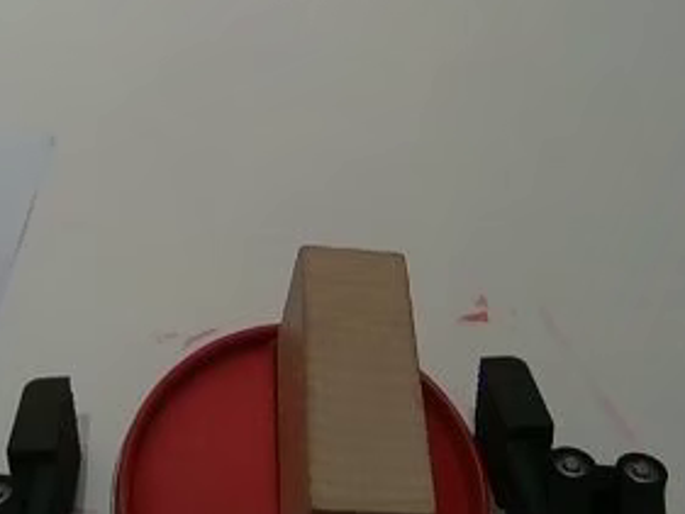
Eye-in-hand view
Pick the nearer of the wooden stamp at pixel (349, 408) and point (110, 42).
wooden stamp at pixel (349, 408)
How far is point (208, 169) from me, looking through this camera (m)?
0.227
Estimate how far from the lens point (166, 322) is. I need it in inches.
7.9
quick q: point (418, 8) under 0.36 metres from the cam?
Yes
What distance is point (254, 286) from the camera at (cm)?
20.9
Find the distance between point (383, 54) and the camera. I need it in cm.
25.5
